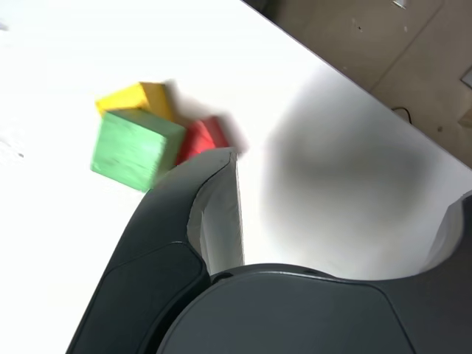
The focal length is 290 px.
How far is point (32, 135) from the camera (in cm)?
26.4
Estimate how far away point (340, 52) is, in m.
0.916
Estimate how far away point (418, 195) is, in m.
0.235
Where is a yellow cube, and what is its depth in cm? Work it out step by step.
Position in the image: (148, 96)
Opposite edges: (104, 97), (170, 102)
Size in the image = sqrt((170 - 104)**2 + (102 - 97)**2) = 66 px
Actual size ~ 5.1 cm
Distance = focal length * actual size / size in the image = 290 * 5.1 / 66 = 22.4 cm
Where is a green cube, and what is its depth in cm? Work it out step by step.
Position in the image: (138, 143)
Opposite edges: (98, 134), (174, 162)
Size in the image = sqrt((174 - 98)**2 + (162 - 134)**2) = 81 px
Actual size ~ 5.4 cm
Distance = focal length * actual size / size in the image = 290 * 5.4 / 81 = 19.3 cm
